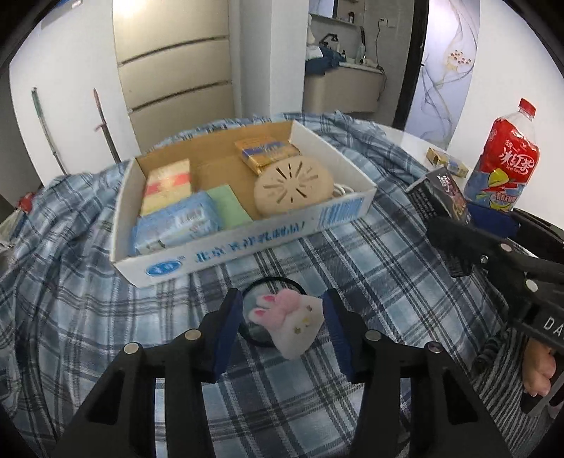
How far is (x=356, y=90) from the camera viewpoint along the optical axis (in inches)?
50.40

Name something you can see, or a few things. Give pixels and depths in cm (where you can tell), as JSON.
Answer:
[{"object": "shallow cardboard box", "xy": [246, 247], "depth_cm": 17.4}, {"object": "blue plaid shirt", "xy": [317, 257], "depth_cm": 18.8}, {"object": "iced tea bottle", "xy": [504, 161]}, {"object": "plush bunny hair tie", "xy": [292, 320]}]

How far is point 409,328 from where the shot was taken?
0.468 feet

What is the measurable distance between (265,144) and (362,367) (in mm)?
272

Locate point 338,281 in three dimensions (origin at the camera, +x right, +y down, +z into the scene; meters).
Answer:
(0.047, 0.036, 0.173)

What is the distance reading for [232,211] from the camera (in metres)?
0.209

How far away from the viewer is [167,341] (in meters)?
0.131

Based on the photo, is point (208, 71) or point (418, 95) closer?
point (208, 71)

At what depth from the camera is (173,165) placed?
0.768ft

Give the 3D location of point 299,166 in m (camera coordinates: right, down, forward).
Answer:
(0.019, -0.074, 0.216)

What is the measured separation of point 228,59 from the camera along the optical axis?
2.436 feet

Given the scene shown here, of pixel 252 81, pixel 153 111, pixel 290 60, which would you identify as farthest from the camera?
pixel 252 81

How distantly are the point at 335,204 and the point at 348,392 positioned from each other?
149mm

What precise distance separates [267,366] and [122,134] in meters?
1.614

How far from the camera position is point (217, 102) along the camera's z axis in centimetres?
88.6

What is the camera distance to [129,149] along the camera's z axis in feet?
3.790

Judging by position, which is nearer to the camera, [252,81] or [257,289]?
[257,289]

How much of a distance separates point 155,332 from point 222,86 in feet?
3.557
